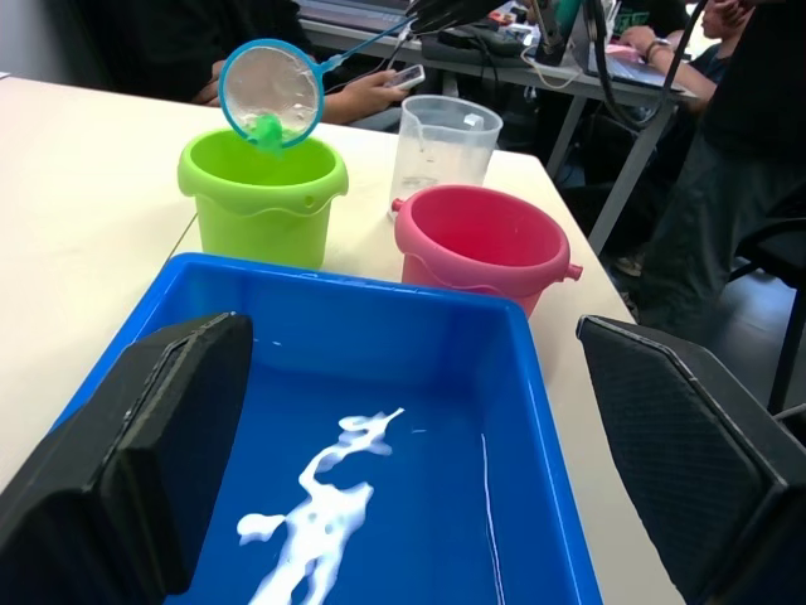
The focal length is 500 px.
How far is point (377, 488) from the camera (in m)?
0.231
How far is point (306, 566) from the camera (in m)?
0.196
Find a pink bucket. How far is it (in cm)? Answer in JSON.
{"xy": [466, 238], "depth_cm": 37.2}
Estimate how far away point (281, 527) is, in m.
0.208
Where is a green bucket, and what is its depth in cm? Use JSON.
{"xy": [261, 202], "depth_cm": 29.7}
